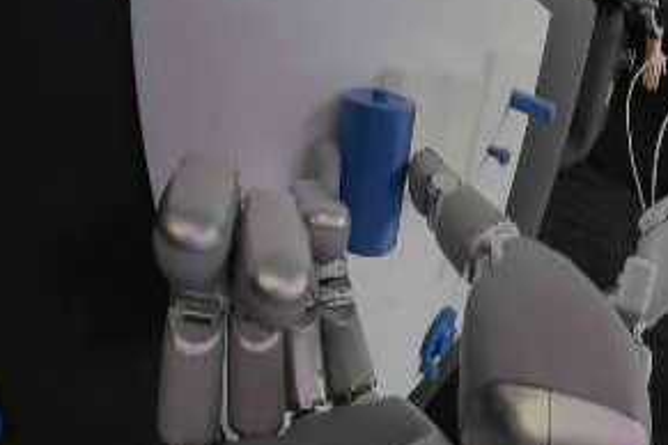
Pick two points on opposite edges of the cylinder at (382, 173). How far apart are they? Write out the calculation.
Real span ≈ 2.9 cm
Edges: (342, 169), (405, 176)
Span in pixels = √((405 − 342)² + (176 − 169)²) = 63 px
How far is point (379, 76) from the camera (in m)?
0.15
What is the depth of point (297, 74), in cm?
11.5
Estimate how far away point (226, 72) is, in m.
0.09
